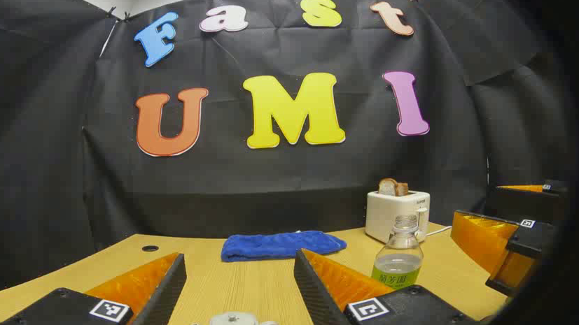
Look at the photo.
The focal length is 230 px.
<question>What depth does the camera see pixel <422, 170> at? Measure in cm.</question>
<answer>75.5 cm</answer>
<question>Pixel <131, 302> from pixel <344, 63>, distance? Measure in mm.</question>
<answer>917 mm</answer>
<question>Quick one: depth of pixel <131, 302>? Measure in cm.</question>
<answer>6.5 cm</answer>
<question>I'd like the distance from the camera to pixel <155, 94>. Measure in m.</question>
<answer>0.723 m</answer>
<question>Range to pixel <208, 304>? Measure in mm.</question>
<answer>294 mm</answer>
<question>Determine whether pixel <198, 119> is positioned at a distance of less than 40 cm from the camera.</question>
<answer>nope</answer>
